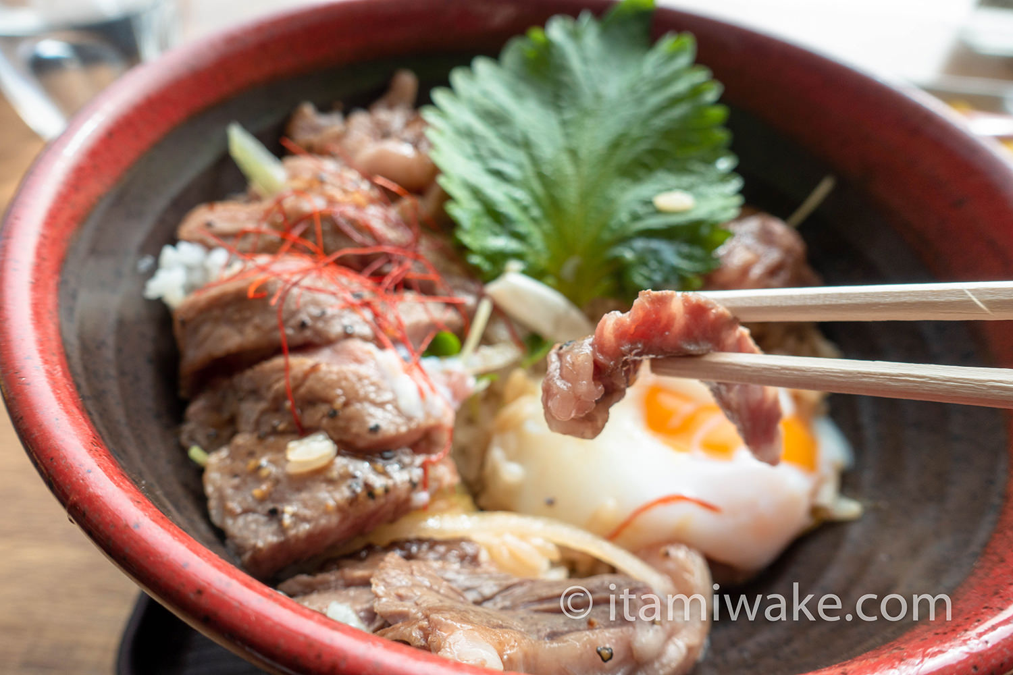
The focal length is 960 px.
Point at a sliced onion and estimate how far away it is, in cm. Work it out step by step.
Pixel: (528, 529)
Endpoints: (376, 529), (670, 581)
Size in pixels = √((670 − 376)² + (581 − 529)²) = 299 px
Actual size ≈ 4.7 cm
Depth = focal length × actual size / size in pixels = 960 × 4.7 / 299 = 15.1 cm
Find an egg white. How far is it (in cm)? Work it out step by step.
Pixel: (658, 474)
Endpoints: (488, 456), (832, 502)
Size in pixels = √((832 − 488)² + (502 − 456)²) = 347 px
Actual size ≈ 5.9 cm
Depth = focal length × actual size / size in pixels = 960 × 5.9 / 347 = 16.3 cm
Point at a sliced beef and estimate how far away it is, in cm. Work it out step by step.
Pixel: (303, 310)
Endpoints: (173, 328), (459, 308)
Size in pixels = √((459 − 173)² + (328 − 308)²) = 287 px
Actual size ≈ 4.5 cm
Depth = focal length × actual size / size in pixels = 960 × 4.5 / 287 = 15.1 cm
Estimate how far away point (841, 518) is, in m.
0.166
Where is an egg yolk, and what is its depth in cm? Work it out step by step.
Pixel: (716, 428)
Endpoints: (643, 408), (816, 450)
Size in pixels = √((816 − 643)² + (450 − 408)²) = 178 px
Actual size ≈ 3.1 cm
Depth = focal length × actual size / size in pixels = 960 × 3.1 / 178 = 16.7 cm
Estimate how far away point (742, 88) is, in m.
0.192
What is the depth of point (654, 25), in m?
0.193
